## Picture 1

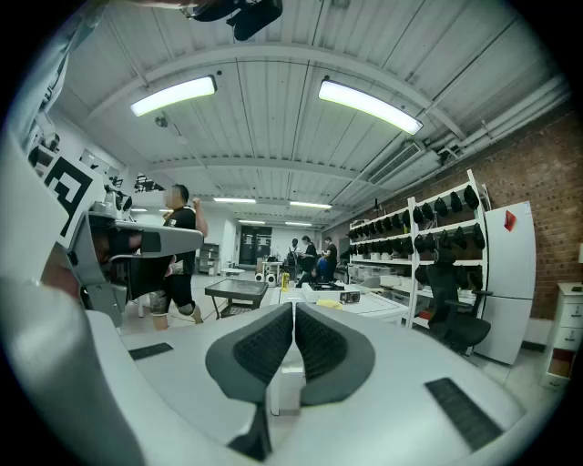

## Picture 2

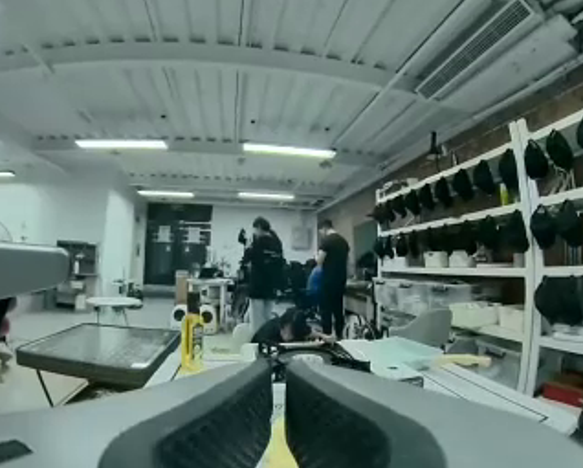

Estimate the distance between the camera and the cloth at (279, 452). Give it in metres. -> 0.35 metres
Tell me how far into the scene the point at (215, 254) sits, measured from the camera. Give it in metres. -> 5.06 metres
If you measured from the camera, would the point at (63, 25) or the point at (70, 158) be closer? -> the point at (63, 25)
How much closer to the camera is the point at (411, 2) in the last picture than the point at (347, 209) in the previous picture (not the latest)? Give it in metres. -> 3.11 metres
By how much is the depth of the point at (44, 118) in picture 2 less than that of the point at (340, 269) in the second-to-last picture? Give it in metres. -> 1.96 metres
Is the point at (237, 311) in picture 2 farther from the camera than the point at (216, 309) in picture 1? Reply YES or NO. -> YES
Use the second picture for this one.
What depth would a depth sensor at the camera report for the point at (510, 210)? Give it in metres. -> 1.65 metres
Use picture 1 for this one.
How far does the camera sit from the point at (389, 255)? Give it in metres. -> 2.30 metres
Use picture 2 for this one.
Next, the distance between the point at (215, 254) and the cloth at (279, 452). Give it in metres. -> 4.92 metres
